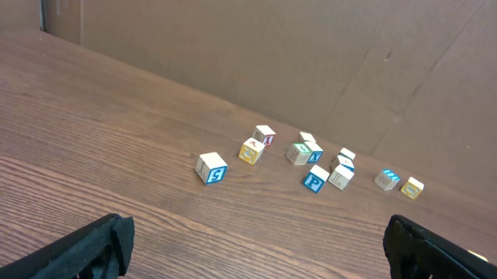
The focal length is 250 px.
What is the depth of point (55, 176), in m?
0.279
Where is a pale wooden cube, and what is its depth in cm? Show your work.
Position in the image: (211, 167)
Opposite edges: (201, 155), (220, 180)
Apparent span = √((220 − 201)² + (180 − 155)²) = 31 px
True span ≈ 4.6 cm
Distance = focal length × true span / apparent span = 250 × 4.6 / 31 = 37.1 cm
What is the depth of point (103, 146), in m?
0.343
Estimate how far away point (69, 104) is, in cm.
39.4
